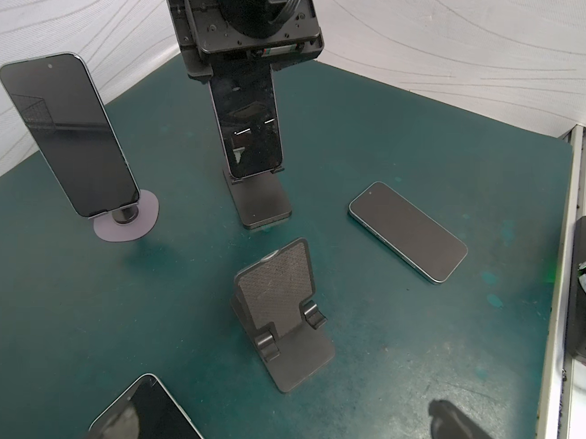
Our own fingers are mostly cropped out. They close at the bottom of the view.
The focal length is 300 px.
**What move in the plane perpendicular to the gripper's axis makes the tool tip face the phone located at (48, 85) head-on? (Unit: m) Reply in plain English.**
Lining the jaws up with the phone located at (48, 85) requires a translation of 0.214 m left and 0.089 m up.

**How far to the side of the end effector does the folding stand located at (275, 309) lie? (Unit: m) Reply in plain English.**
To line the gripper up with the folding stand located at (275, 309), it needs to move 0.005 m left.

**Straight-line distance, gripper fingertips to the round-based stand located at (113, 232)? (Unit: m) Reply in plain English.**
The distance separating the round-based stand located at (113, 232) from the fingertips is 0.380 m.

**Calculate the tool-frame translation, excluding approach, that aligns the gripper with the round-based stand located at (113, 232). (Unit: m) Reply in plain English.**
The alignment correction needed for the round-based stand located at (113, 232) in gripper coordinates is 0.217 m left and 0.072 m down.

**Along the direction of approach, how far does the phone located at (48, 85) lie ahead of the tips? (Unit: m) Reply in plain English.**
The axial distance from the jaws to the phone located at (48, 85) is 0.254 m.

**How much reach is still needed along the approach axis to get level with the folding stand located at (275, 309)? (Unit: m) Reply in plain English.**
The along-axis distance from the fingertips to the folding stand located at (275, 309) works out to 0.154 m.

